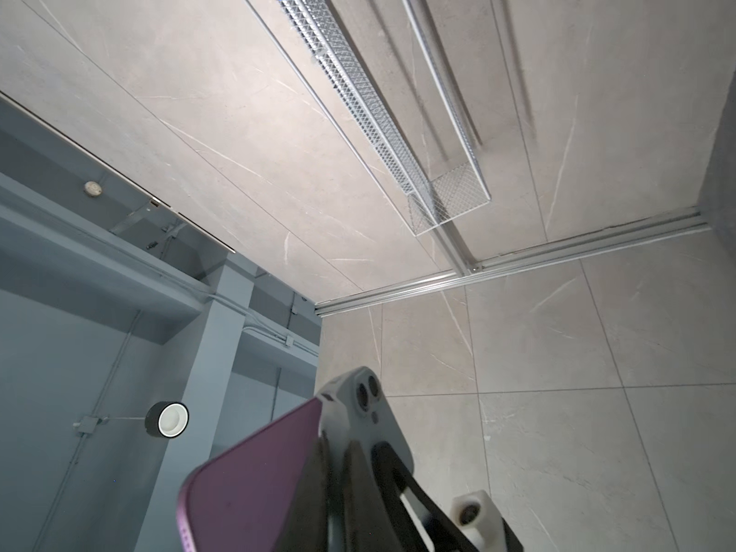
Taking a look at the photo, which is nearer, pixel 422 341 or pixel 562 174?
pixel 562 174

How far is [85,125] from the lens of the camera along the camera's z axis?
0.516 meters

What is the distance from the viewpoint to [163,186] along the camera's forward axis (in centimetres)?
63.2

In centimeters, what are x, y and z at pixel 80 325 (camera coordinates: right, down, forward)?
(-197.8, 31.9, 192.6)

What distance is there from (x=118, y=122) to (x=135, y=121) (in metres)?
0.035

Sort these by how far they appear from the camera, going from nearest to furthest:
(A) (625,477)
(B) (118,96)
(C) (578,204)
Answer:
(B) (118,96), (A) (625,477), (C) (578,204)

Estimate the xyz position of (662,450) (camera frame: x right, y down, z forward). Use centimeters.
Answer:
(47.3, 26.5, 55.4)

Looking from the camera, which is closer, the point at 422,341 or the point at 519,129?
the point at 519,129

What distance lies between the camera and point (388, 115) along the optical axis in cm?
47.5

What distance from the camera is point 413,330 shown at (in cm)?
88.2

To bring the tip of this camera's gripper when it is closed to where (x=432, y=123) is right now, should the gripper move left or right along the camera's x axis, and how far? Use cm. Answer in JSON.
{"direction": "right", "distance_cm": 11.3}

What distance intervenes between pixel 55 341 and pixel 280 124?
235.5cm

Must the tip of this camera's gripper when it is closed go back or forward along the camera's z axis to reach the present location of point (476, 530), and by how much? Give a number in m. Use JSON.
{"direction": "forward", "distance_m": 0.127}

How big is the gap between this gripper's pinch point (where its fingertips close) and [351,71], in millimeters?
463

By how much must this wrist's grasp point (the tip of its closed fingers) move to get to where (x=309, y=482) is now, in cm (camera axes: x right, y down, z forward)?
(-0.3, -0.5, -2.2)

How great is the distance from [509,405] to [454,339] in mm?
180

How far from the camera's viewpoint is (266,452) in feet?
0.420

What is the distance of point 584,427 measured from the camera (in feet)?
2.014

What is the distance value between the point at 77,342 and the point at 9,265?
58.2 cm

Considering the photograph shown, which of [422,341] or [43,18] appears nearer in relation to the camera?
[43,18]

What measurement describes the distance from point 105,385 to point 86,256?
34.66 inches

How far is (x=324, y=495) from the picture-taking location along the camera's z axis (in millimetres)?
69

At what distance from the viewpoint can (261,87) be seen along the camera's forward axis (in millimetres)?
465

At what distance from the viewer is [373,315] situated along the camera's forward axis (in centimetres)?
97.8

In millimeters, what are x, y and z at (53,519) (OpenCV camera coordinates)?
(-1823, 1324, 1597)

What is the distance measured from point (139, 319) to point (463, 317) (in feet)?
8.154

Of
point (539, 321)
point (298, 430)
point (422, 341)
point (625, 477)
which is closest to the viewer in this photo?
point (298, 430)
